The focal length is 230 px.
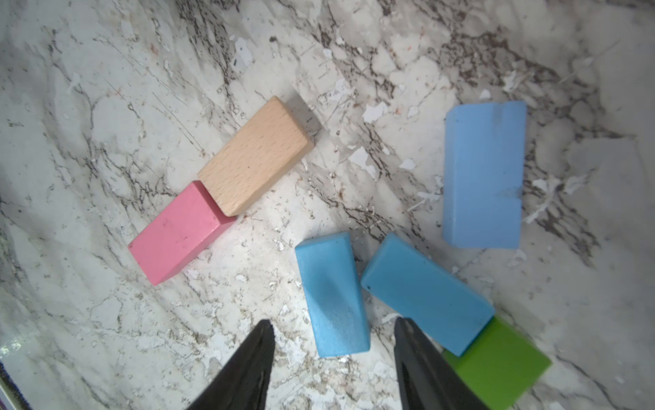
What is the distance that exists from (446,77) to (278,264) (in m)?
0.13

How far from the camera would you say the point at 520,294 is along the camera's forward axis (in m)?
0.12

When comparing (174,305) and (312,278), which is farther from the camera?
(174,305)

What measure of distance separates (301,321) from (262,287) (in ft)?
0.10

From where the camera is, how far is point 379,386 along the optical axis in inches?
5.31

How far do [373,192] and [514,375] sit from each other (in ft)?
0.34

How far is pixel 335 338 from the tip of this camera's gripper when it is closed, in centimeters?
3.1

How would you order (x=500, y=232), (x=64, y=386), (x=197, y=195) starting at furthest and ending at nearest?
1. (x=64, y=386)
2. (x=197, y=195)
3. (x=500, y=232)

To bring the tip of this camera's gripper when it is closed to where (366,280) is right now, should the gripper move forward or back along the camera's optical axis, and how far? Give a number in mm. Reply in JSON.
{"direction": "forward", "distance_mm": 21}

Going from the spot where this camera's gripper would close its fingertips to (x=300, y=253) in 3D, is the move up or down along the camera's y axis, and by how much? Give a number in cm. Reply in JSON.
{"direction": "up", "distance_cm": 2.6}

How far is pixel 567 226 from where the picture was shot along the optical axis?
112 mm

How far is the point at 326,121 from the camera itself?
0.417ft

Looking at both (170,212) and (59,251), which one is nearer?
(170,212)

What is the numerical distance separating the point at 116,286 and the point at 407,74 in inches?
8.93

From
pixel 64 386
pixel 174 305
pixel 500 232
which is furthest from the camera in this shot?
pixel 64 386

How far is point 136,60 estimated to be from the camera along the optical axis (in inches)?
5.66

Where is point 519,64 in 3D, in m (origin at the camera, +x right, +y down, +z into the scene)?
(0.091, -0.062, 0.110)

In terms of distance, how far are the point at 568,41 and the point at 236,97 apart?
0.552 feet

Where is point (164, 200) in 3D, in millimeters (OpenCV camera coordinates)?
(-107, -2, 149)

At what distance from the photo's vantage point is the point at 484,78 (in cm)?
11.3

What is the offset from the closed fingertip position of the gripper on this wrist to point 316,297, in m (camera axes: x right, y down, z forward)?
(-0.007, -0.005, 0.026)

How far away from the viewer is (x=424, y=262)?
0.11 m

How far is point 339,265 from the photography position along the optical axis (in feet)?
0.39

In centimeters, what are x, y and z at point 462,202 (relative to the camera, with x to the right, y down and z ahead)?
(6.1, 0.0, 10.5)

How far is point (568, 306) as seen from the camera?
0.12 meters

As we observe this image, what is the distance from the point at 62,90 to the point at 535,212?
29.6cm
